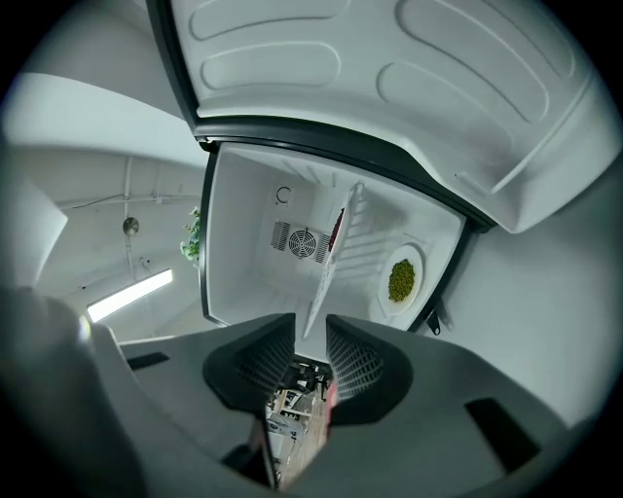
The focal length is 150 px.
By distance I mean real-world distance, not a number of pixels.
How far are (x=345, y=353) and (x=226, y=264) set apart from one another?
326 millimetres

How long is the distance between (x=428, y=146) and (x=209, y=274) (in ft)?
1.277

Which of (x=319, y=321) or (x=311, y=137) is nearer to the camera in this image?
(x=311, y=137)

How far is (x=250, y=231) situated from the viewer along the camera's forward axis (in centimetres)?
39.0

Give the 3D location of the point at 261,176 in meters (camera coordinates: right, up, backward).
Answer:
(-0.115, 0.164, -0.322)

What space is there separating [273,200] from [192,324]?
13.564 ft

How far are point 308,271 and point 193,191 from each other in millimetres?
2536

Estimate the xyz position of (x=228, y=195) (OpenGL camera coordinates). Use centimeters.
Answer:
(-15.6, 9.5, -25.4)

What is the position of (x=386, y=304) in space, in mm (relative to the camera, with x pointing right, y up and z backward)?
(182, -141, -308)

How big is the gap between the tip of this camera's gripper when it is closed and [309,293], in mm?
385

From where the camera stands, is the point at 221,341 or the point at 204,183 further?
the point at 204,183

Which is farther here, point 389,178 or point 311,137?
point 389,178

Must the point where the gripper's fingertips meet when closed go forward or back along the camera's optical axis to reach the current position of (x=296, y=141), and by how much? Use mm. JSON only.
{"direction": "forward", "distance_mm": 34}

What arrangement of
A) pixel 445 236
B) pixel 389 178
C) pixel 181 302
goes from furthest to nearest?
pixel 181 302 → pixel 445 236 → pixel 389 178

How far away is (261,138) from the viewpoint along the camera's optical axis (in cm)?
15.1

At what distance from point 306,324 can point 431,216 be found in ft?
1.267

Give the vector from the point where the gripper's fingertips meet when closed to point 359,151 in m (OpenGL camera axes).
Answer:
(0.058, 0.148, -0.023)

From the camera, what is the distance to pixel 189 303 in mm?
2622

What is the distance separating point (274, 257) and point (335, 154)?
1.240ft

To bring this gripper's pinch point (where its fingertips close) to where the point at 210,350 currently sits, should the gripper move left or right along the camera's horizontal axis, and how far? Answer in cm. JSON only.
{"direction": "left", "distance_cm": 3.2}

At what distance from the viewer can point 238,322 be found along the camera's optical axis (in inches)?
12.28

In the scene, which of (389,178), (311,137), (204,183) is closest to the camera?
(311,137)

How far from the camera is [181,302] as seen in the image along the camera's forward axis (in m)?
2.378

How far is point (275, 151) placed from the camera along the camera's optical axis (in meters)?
0.190

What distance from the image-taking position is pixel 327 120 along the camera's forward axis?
0.110 meters

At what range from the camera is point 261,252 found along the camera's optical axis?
1.537 ft

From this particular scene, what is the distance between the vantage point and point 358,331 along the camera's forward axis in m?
0.074
